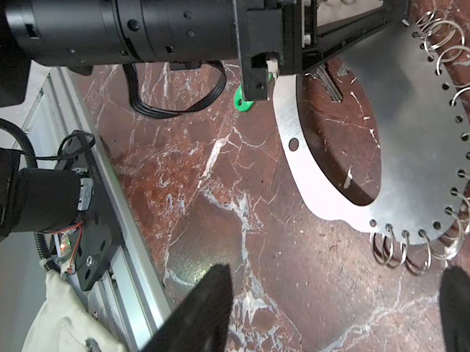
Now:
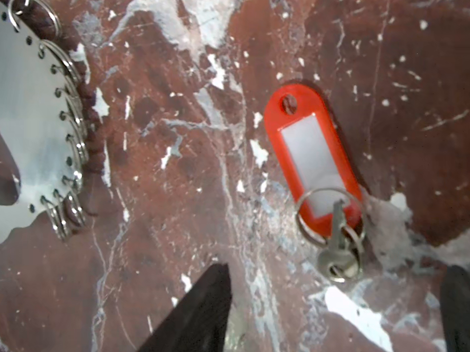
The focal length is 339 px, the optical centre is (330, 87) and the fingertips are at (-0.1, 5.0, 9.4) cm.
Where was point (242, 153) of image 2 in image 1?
out of view
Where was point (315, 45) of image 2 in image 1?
out of view
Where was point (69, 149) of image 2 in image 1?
[442, 216]
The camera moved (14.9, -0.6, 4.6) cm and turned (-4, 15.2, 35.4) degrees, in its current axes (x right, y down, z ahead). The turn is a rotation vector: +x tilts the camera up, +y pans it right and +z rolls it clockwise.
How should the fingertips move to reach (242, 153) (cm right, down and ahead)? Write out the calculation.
Same point in image 1: out of view, so can't triangulate
Depth by eye ≈ 12.4 cm
Right of the camera = (x - centre x) · depth / focal length = (242 - 330) · 12.4 / 339 = -3.2 cm
Down from the camera = (y - centre y) · depth / focal length = (153 - 87) · 12.4 / 339 = 2.4 cm
From the fingertips = (right, down, depth) - fingertips = (-3.2, 2.4, 12.4) - (-0.1, 5.0, 9.4) = (-3.1, -2.6, 3.0) cm
If I closed now, would that point be between the fingertips? no
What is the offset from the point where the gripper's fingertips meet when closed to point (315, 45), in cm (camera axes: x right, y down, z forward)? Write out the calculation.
Same point in image 1: out of view, so can't triangulate
Depth by eye ≈ 10.9 cm
Right of the camera = (x - centre x) · depth / focal length = (315 - 330) · 10.9 / 339 = -0.5 cm
Down from the camera = (y - centre y) · depth / focal length = (45 - 87) · 10.9 / 339 = -1.4 cm
From the fingertips = (right, down, depth) - fingertips = (-0.5, -1.4, 10.9) - (-0.1, 5.0, 9.4) = (-0.4, -6.4, 1.5) cm
If I closed now, would that point be between the fingertips? no
